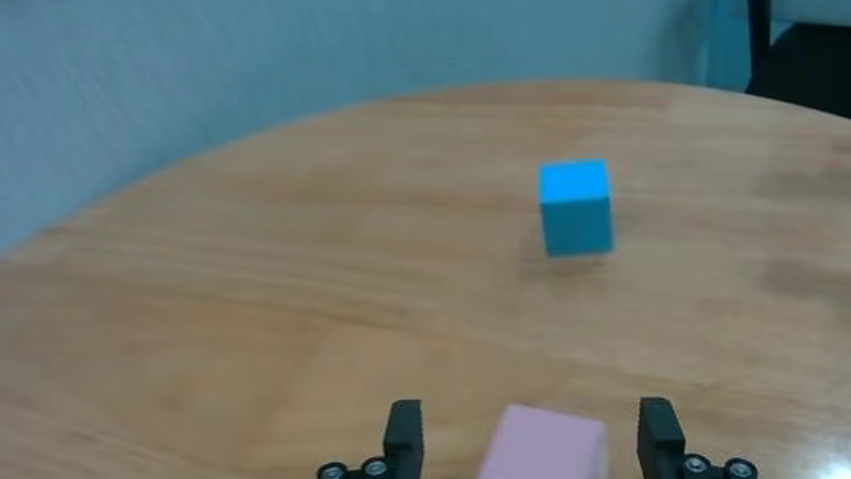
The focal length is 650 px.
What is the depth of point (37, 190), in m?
0.383
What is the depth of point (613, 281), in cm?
27.4
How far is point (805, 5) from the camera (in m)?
1.140
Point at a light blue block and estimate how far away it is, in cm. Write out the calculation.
Position in the image: (572, 187)
Edge pixels: (571, 160), (580, 252)
Apparent size = √((580 - 571)² + (252 - 160)²) = 92 px
Real size ≈ 4.1 cm
Depth = focal length · real size / apparent size = 650 · 4.1 / 92 = 29.0 cm
